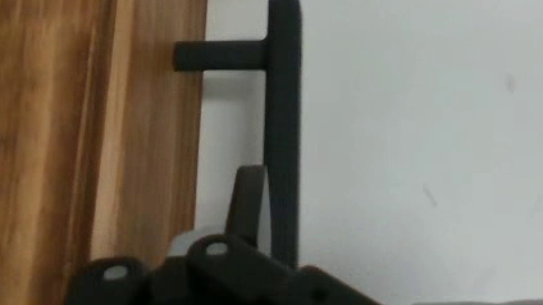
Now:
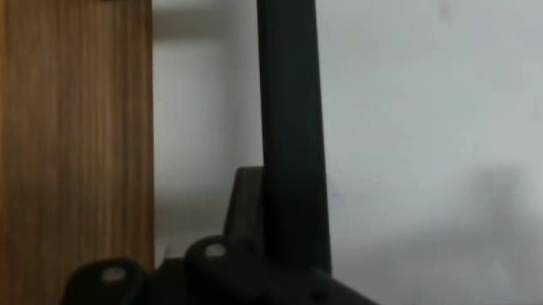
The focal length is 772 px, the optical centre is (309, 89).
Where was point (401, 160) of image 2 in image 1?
[476, 183]
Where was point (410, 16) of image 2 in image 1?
[485, 87]
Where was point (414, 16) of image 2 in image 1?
[488, 87]
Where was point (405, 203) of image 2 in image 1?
[477, 212]
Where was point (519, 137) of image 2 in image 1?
out of view
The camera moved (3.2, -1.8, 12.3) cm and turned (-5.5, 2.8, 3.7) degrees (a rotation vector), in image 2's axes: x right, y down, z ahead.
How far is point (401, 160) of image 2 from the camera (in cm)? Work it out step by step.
In image 1: (476, 183)
Lens distortion: small
Corrected for the turn = (476, 183) rotated by (5.5, -2.8, -3.7) degrees = (439, 98)
Disparity in y = 98 − 160 = -62 px
Pixels from centre = 98 − 89 = 9 px
Depth = (focal length × move down − pixels from centre × move ahead) ÷ disparity = (772 × (-1.8) − 9 × 12.3) ÷ (-62) = (-1389.6 − 110.7) ÷ (-62) = -1500.3 ÷ (-62) = 24.2 cm
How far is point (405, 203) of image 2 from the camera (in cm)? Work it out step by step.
In image 1: (477, 212)
Lens distortion: small
Corrected for the turn = (477, 212) rotated by (5.5, -2.8, -3.7) degrees = (441, 127)
Disparity in y = 127 − 203 = -76 px
Pixels from centre = 127 − 89 = 38 px
Depth = (focal length × move down − pixels from centre × move ahead) ÷ disparity = (772 × (-1.8) − 38 × 12.3) ÷ (-76) = (-1389.6 − 467.4) ÷ (-76) = -1857 ÷ (-76) = 24.4 cm
